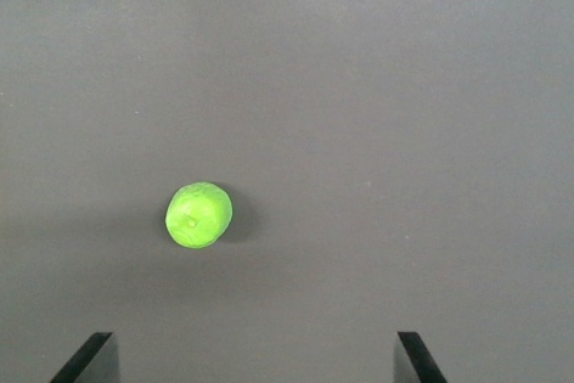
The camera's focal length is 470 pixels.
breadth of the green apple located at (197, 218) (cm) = 8
